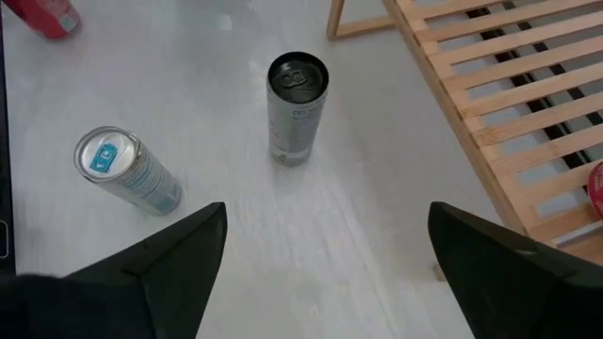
From the viewpoint of someone facing the lens, which side is the grey can at (116, 163) on when compared to the black-topped can at (298, 74), right or left?
Answer:
right
If you rotated this photo by 180 degrees, would the black-topped can at (298, 74) be the lower of the two, compared with the grey can at (116, 163)?
Answer:
yes
If the picture were rotated 270 degrees clockwise, would the black-topped can at (298, 74) appear above or below the grey can at (116, 163)?
Answer:
above
